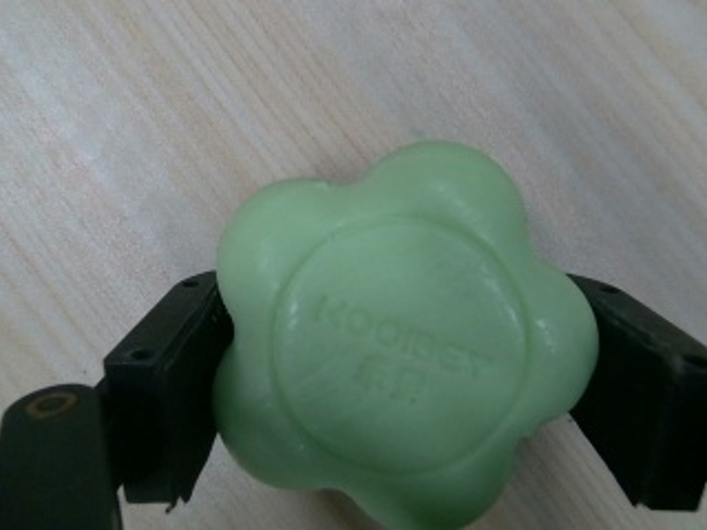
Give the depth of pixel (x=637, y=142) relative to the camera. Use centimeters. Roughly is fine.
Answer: 11 cm
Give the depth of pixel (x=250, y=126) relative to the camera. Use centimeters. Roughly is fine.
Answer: 10 cm
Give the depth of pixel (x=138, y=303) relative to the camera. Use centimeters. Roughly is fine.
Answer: 11 cm
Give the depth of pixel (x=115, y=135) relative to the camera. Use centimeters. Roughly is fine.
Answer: 10 cm
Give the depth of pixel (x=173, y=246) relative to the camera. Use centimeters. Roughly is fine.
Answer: 11 cm
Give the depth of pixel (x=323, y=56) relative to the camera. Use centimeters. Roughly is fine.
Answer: 10 cm
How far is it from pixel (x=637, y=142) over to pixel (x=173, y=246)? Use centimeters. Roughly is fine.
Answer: 10 cm
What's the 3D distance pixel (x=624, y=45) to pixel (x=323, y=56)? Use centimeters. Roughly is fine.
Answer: 7 cm
